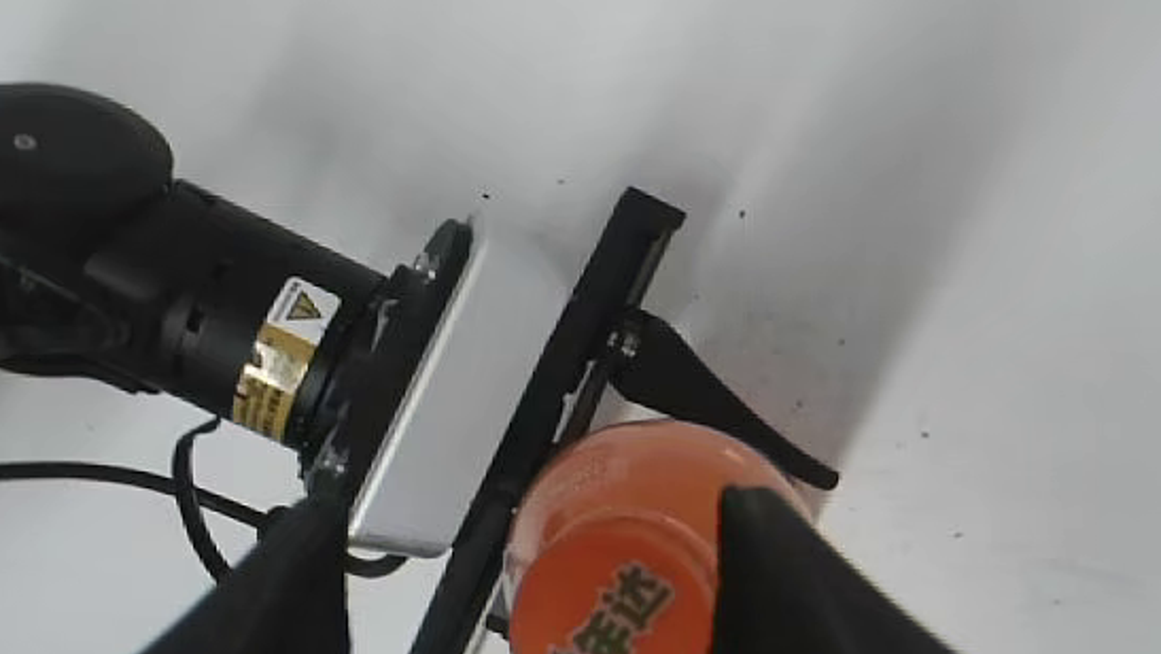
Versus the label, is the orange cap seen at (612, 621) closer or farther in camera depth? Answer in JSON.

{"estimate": "closer"}

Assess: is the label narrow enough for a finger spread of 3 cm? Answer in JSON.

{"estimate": true}

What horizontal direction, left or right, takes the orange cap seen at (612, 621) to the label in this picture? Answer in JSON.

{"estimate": "left"}

